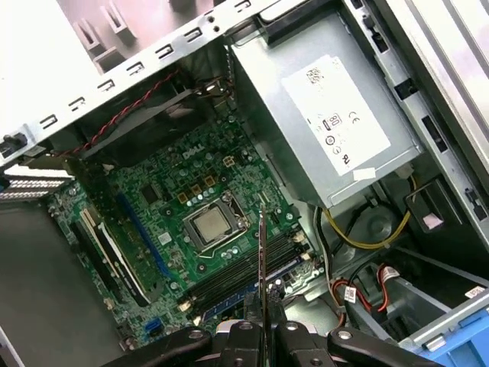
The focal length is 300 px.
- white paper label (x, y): x=336, y=106
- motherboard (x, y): x=152, y=192
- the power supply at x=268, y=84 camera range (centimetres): 21
